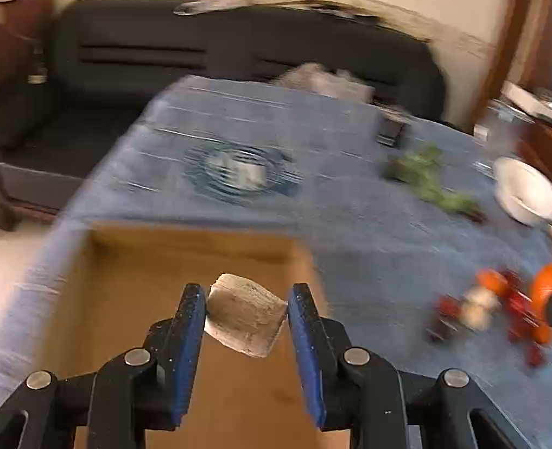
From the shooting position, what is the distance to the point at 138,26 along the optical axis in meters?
1.146

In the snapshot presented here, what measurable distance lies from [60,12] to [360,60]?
145.0 cm

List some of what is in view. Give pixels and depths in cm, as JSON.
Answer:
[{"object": "open cardboard box", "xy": [119, 275], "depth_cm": 27.9}, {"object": "dark sofa", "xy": [195, 58], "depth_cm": 121.4}]

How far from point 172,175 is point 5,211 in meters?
1.187

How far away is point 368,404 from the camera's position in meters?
0.066

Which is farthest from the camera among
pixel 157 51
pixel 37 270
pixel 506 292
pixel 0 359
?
pixel 157 51

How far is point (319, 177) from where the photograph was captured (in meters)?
0.465

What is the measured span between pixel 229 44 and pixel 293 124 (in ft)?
2.792

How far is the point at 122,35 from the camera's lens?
1.154m

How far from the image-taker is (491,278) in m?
0.342

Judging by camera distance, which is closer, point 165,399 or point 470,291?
point 165,399

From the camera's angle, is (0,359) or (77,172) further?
(77,172)

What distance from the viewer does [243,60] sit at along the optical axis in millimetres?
1225

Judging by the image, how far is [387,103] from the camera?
1.316 metres

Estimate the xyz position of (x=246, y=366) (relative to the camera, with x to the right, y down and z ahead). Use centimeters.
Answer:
(-2.1, 11.1, 24.4)

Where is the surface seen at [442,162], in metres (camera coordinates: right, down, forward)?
(0.325, -0.114, 0.584)

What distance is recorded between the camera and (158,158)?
422 millimetres

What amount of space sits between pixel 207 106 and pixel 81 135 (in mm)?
797
